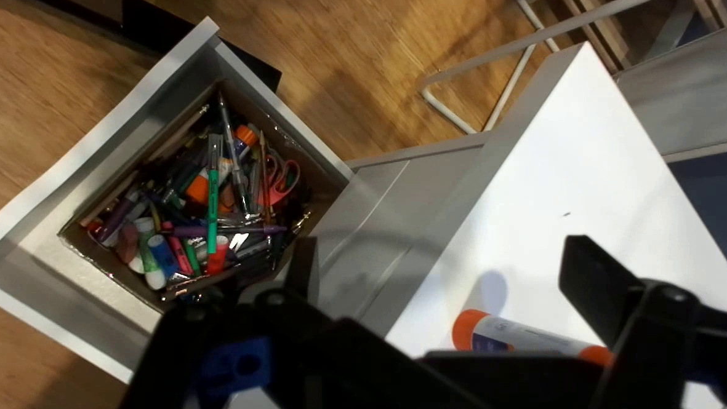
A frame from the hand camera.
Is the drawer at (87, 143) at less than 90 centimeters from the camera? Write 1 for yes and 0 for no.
1

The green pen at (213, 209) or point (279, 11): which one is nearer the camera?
The green pen at (213, 209)

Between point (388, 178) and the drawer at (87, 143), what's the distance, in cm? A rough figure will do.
Around 28 centimeters

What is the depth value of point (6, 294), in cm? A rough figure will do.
Around 39 centimeters

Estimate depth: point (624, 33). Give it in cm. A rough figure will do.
Around 149 centimeters

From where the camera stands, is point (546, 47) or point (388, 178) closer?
Point (388, 178)

